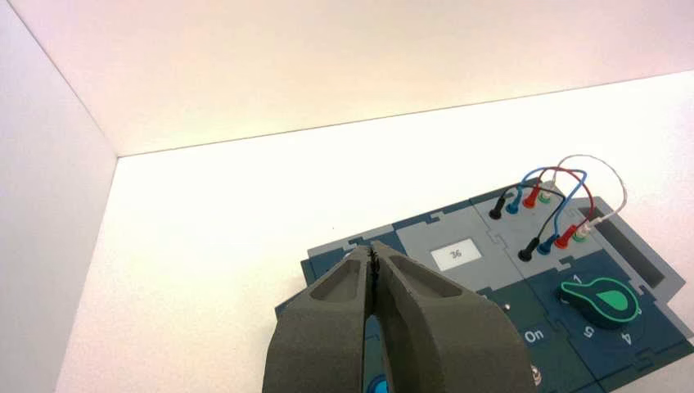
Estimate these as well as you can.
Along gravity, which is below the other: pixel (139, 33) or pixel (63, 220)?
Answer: Pixel (63, 220) is lower.
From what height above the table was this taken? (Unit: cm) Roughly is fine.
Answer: The camera is at 43 cm.
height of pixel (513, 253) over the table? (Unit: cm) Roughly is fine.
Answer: It's 9 cm up.
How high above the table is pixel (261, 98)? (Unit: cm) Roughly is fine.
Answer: Its height is 7 cm.
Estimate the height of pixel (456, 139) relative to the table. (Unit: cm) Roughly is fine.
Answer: It's 0 cm up.
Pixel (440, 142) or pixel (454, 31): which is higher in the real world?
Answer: Pixel (454, 31) is higher.
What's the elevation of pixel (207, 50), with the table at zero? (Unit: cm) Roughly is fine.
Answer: It's 17 cm up.
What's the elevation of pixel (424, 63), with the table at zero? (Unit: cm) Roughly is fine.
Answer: It's 9 cm up.
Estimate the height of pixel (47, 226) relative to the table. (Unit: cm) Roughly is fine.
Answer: Its height is 9 cm.
